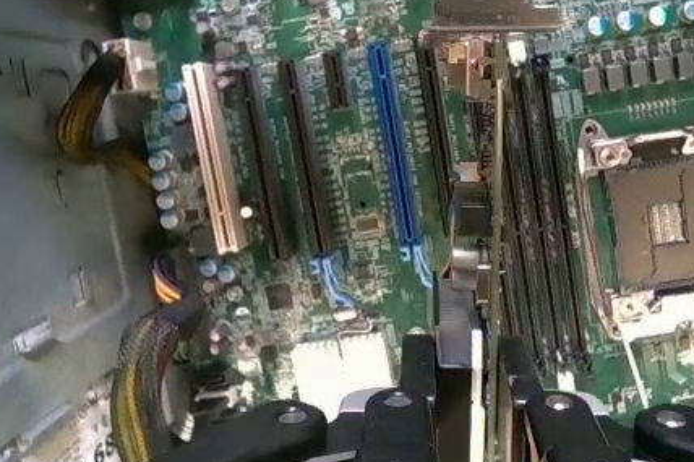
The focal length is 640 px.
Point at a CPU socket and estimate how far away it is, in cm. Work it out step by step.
Position in the image: (665, 213)
Edges: (656, 132), (679, 327)
Apparent size = √((679 − 656)² + (327 − 132)²) = 196 px
Actual size ≈ 8.6 cm
Distance from the camera = focal length × actual size ÷ apparent size = 640 × 8.6 ÷ 196 = 28.1 cm
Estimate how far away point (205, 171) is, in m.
0.284
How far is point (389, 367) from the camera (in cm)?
29.8
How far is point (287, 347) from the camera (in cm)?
30.2
